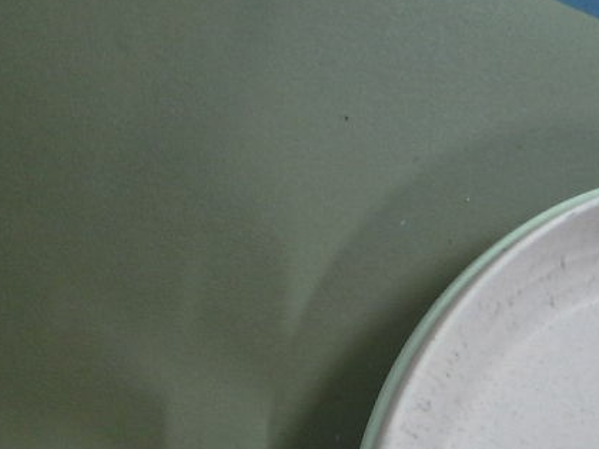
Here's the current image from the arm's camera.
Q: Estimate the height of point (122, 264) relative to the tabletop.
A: 0.0 centimetres
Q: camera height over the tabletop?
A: 20.8 centimetres
